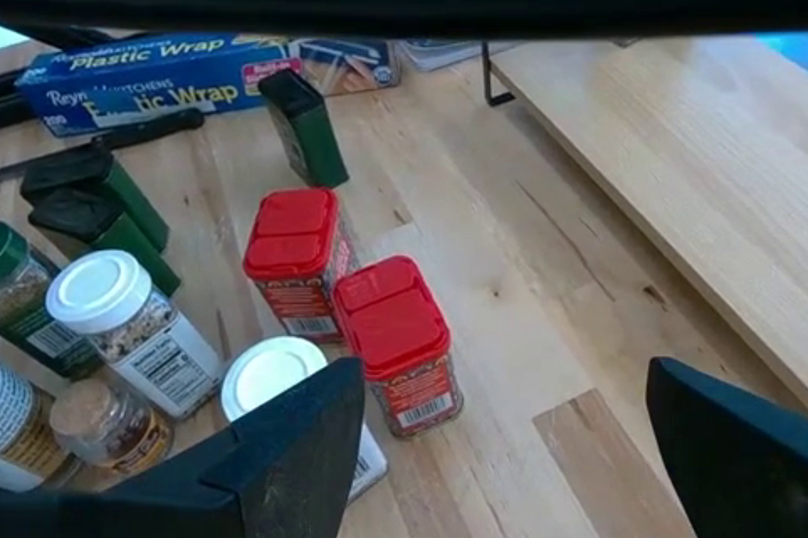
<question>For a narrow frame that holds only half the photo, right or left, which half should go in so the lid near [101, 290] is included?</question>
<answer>left</answer>
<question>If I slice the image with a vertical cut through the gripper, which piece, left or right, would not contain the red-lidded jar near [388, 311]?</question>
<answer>right</answer>
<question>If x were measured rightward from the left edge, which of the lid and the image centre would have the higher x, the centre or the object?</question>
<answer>the centre</answer>
